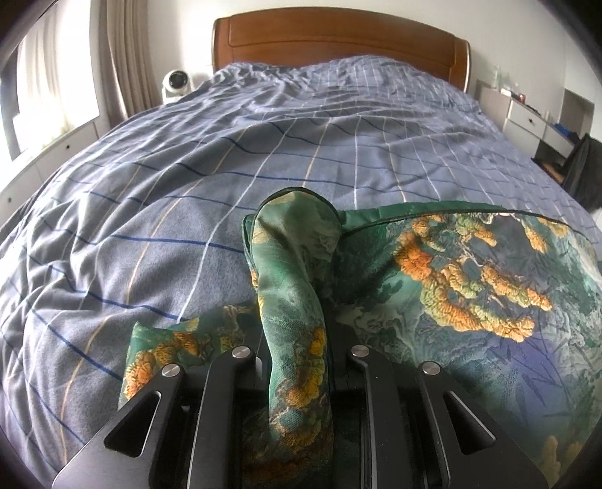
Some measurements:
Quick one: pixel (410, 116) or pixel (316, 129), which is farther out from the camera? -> Pixel (410, 116) is further.
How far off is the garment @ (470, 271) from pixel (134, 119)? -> Just about 0.875 metres.
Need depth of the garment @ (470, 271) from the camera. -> 0.113 metres or so.
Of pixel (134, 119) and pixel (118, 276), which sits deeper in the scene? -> Pixel (134, 119) is the farther one.
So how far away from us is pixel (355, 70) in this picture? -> Depth: 0.933 metres.
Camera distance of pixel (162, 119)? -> Pixel (162, 119) sits about 0.469 metres away.
